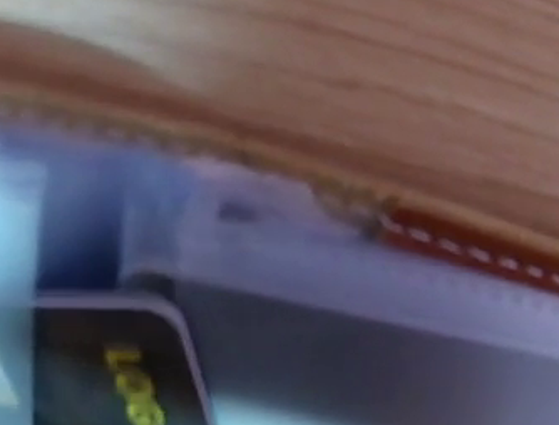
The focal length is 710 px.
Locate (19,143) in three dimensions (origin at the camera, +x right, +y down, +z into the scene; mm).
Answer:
(-25, -7, 65)

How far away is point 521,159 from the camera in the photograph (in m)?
0.063

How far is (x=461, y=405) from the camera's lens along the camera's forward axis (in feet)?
0.236

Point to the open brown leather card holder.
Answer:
(551, 261)

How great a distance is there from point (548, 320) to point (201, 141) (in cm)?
3.9

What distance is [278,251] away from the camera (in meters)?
0.066

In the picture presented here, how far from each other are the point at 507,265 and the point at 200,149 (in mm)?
32

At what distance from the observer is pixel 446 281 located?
66mm

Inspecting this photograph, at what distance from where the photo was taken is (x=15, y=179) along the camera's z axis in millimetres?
65

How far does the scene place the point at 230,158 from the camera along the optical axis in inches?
2.63

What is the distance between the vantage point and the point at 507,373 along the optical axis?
0.070 metres

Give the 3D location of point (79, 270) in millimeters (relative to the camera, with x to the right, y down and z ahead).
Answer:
(-20, 6, 70)

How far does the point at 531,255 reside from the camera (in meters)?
0.067

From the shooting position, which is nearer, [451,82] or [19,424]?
[451,82]

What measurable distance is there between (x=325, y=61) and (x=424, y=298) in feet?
0.079

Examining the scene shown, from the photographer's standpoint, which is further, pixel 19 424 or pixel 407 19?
pixel 19 424
